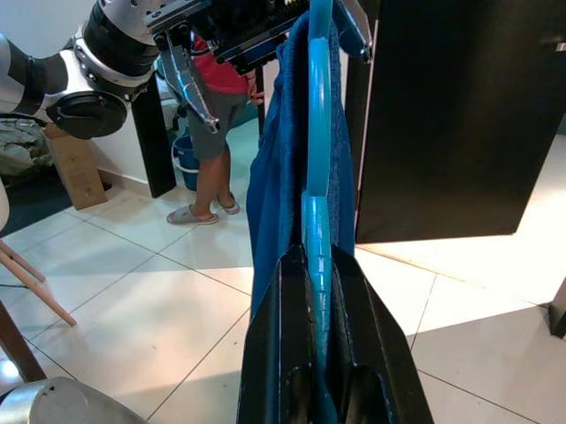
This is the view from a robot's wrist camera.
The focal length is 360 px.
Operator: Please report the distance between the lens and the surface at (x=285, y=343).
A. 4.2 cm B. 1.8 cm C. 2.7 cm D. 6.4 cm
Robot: D
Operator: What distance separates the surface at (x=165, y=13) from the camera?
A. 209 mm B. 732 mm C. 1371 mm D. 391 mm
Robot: A
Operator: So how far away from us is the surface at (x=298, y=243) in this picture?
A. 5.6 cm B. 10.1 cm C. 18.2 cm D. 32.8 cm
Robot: B
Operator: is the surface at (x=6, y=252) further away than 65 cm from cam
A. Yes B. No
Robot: A
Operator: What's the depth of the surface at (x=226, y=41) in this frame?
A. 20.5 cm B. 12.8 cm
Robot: A
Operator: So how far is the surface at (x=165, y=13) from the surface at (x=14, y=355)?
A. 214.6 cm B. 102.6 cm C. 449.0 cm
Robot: B
